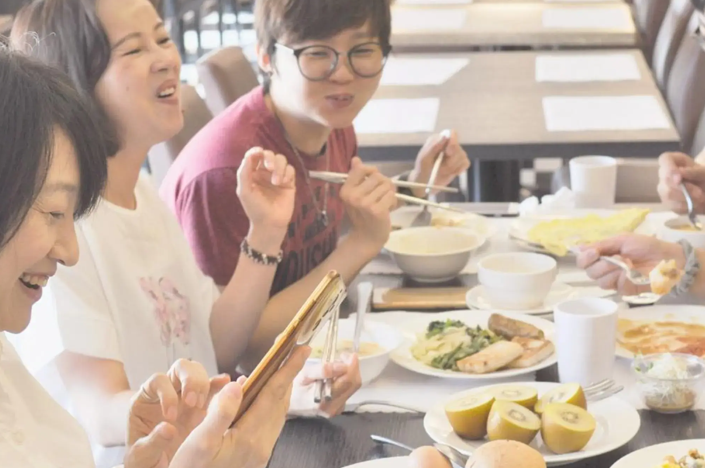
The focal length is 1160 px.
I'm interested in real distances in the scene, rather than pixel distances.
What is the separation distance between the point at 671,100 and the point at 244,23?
6.19 meters

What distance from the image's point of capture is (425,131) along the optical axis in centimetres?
296

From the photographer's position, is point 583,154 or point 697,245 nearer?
point 697,245

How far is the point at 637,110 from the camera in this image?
3104 mm

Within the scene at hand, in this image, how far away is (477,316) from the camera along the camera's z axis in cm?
179

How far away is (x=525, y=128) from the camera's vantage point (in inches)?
118

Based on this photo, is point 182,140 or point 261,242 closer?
point 261,242

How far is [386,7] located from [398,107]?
43.1 inches

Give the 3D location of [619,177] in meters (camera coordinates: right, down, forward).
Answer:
(0.79, -0.17, 3.41)

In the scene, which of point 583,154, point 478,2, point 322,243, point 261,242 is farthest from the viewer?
point 478,2

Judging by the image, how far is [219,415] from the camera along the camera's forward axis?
106cm

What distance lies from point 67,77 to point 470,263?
1086 mm

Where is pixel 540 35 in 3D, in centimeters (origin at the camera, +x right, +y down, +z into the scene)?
(68, -72, 422)

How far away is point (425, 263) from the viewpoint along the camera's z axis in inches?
79.7

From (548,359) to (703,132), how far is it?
234 cm

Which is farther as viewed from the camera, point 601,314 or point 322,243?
point 322,243

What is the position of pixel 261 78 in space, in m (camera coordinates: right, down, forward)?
(-0.18, -0.31, 2.36)

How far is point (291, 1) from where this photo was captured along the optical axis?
2083mm

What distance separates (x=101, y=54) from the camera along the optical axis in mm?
1697

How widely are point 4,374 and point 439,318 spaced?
2.50ft

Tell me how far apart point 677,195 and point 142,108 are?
1.14 metres

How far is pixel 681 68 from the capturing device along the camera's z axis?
3.77 m

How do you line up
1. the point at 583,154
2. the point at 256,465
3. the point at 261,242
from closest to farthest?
the point at 256,465 < the point at 261,242 < the point at 583,154
